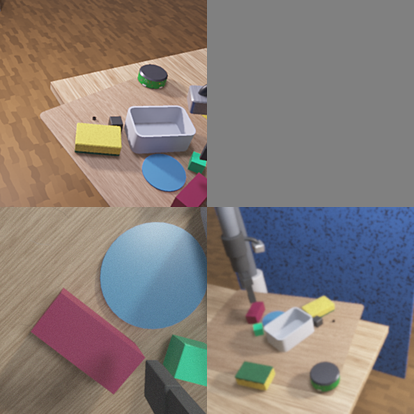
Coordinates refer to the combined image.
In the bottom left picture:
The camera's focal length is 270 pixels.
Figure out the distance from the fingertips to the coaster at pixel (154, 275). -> roughly 12.8 cm
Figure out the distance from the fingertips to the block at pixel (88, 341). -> roughly 5.6 cm
